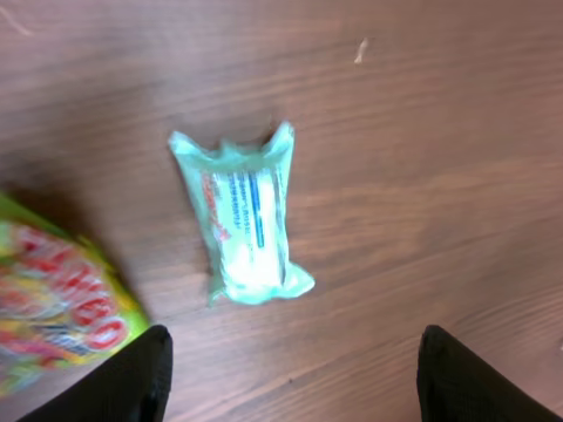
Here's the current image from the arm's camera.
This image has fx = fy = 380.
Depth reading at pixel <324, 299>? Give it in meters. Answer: ~0.337 m
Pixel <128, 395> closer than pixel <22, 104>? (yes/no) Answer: Yes
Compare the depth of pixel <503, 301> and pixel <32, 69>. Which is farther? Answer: Pixel <503, 301>
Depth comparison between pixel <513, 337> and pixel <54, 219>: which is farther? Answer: Pixel <513, 337>
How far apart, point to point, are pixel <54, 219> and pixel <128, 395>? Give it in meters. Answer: ~0.214 m
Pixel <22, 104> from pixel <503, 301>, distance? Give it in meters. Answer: ~0.483 m
